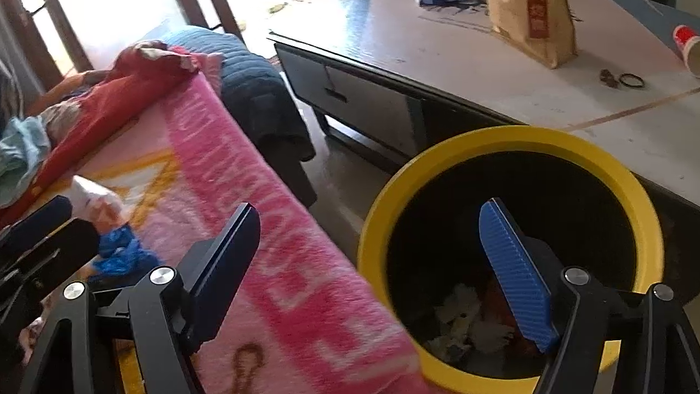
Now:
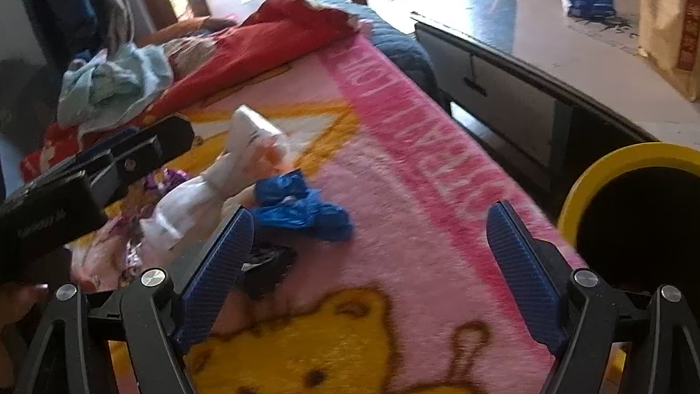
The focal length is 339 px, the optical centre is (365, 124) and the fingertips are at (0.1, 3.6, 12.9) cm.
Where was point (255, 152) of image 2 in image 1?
[92, 213]
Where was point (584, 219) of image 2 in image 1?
[399, 222]
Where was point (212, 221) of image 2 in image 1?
[77, 278]
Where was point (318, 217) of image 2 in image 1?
[136, 263]
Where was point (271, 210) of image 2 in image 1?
[107, 262]
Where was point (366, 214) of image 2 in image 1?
[174, 254]
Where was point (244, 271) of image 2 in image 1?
[93, 316]
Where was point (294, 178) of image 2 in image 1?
[123, 231]
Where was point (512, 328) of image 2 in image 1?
[280, 350]
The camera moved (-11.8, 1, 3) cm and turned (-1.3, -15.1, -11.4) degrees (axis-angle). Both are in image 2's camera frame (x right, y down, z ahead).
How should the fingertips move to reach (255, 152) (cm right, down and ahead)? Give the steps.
Match in image 1: (92, 213)
Lens distortion: too large to triangulate
Estimated depth ~ 28.7 cm
Right of the camera ~ -9.7 cm
Down from the camera ~ 2.5 cm
Offset = (right, down, depth) - fingertips = (-9.7, 2.5, 28.7) - (0.1, 3.6, 12.9) = (-9.8, -1.1, 15.8) cm
Would the fingertips close on that exact spot? no
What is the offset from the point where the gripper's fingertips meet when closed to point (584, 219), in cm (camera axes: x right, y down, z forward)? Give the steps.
Match in image 1: (399, 222)
Lens distortion: too large to triangulate
Estimated depth ~ 26.9 cm
Right of the camera ~ 21.1 cm
Down from the camera ~ 9.2 cm
Offset = (right, down, depth) - fingertips = (21.1, 9.2, 26.9) - (0.1, 3.6, 12.9) = (21.0, 5.6, 14.0) cm
Would the fingertips close on that exact spot? no
